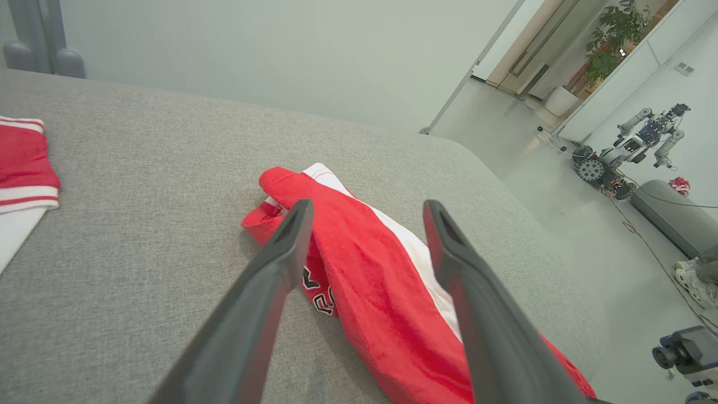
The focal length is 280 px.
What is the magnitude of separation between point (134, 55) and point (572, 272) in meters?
0.89

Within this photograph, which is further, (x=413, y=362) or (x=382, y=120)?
(x=382, y=120)

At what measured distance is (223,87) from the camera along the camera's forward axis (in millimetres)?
610

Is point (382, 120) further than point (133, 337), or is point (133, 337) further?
point (382, 120)

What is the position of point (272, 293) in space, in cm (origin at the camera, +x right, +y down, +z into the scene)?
(-2.2, 2.5, 6.9)

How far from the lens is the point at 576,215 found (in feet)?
5.56

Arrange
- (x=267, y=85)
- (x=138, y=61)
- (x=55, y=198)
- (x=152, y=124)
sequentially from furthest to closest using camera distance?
(x=267, y=85) > (x=138, y=61) > (x=152, y=124) > (x=55, y=198)

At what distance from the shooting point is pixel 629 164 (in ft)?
7.41

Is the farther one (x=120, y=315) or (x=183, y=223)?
(x=183, y=223)

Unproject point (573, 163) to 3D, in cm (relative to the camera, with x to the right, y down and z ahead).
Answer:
(194.1, -27.8, 243.0)

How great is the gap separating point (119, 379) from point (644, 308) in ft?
6.36

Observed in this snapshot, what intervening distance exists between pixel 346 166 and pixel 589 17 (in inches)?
160.12

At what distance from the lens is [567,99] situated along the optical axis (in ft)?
11.13

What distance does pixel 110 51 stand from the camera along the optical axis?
0.48 m

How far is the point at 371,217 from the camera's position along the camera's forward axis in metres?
0.23

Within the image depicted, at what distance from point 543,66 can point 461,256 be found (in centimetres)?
408.9

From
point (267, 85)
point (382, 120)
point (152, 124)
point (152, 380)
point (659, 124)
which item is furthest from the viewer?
point (659, 124)

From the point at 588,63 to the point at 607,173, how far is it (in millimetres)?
2003

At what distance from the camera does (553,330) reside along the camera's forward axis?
0.34 m

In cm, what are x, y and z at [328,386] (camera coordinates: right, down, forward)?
(-2.1, 13.0, 18.2)

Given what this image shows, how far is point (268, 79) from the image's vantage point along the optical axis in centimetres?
63.0

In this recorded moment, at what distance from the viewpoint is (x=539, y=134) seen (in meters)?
2.71

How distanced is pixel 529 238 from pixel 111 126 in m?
0.57
